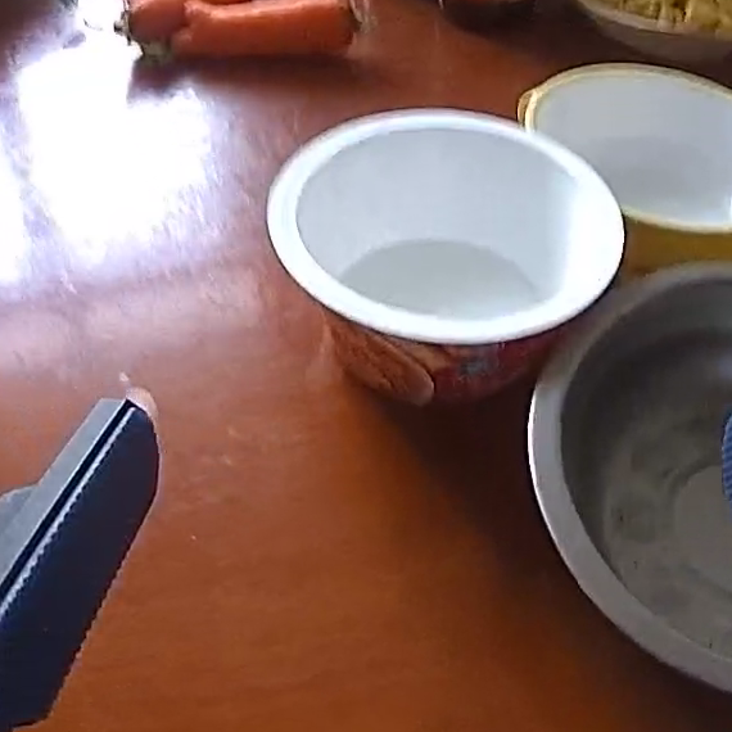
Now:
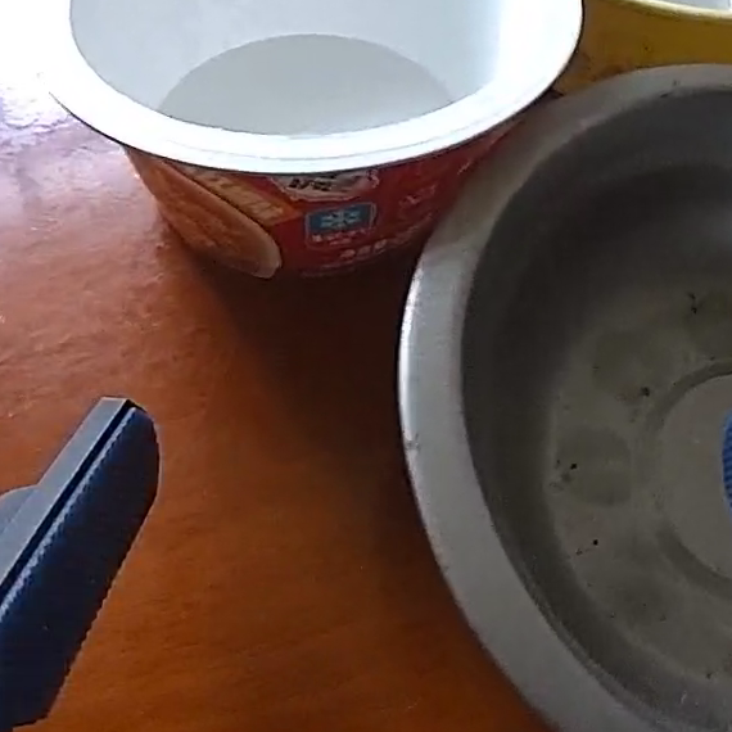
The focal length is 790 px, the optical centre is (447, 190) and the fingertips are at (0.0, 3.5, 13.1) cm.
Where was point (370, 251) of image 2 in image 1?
[490, 386]
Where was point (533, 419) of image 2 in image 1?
[597, 489]
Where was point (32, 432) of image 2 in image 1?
[265, 505]
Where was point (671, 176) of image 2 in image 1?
[685, 336]
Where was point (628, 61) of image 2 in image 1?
[656, 262]
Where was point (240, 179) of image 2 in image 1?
[420, 342]
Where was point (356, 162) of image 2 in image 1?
[487, 336]
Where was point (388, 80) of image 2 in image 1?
[495, 276]
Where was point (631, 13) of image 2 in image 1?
[656, 231]
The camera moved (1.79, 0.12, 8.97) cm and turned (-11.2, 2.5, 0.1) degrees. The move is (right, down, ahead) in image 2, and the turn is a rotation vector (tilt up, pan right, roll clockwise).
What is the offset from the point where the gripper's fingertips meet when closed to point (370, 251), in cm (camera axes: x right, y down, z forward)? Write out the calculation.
Same point in image 1: (490, 386)
Lens distortion: small
Without the rotation = (490, 386) rotated by (11.2, -2.5, -0.1) degrees = (455, 227)
Disparity in x = 455 - 370 = 85 px
Pixels from centre = 455 - 447 = 8 px
Depth = (focal length * move right - pixels from centre * move ahead) / disparity = (790 * 1.79 - 8 * 8.97) / 85 = (1414.1 - 71.76) / 85 = 1342.34 / 85 = 15.8 cm
Right of the camera = (x - centre x) * depth / focal length = (370 - 447) * 15.8 / 790 = -1.5 cm
Down from the camera = (y - centre y) * depth / focal length = (251 - 190) * 15.8 / 790 = 1.2 cm
From the fingertips = (right, down, depth) - fingertips = (-1.5, 1.2, 15.8) - (0.0, 3.5, 13.1) = (-1.5, -2.3, 2.7) cm
Would closing now pinch that exact spot? no
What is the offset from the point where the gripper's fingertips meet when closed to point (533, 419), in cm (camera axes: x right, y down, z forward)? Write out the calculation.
Same point in image 1: (597, 489)
Lens distortion: too large to triangulate
Depth by eye ≈ 13.2 cm
Right of the camera ≈ 1.5 cm
Down from the camera ≈ 4.0 cm
From the fingertips = (right, down, depth) - fingertips = (1.5, 4.0, 13.2) - (0.0, 3.5, 13.1) = (1.5, 0.5, 0.1) cm
Would closing now pinch that exact spot? yes
